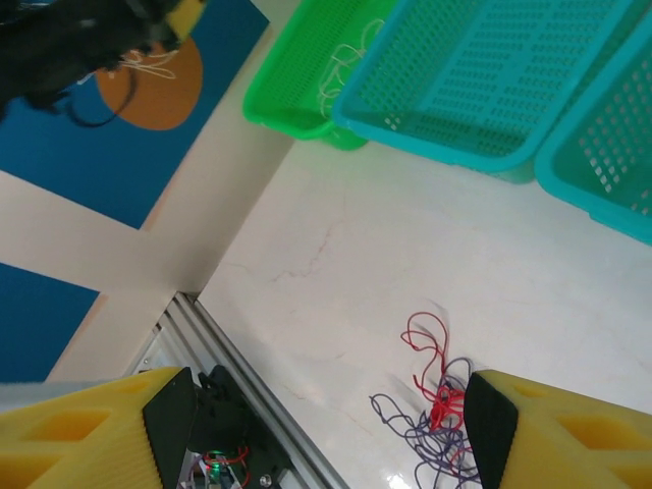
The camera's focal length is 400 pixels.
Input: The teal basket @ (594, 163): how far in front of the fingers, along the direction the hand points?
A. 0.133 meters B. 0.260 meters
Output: B
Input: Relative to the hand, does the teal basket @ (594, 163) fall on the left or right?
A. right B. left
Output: A
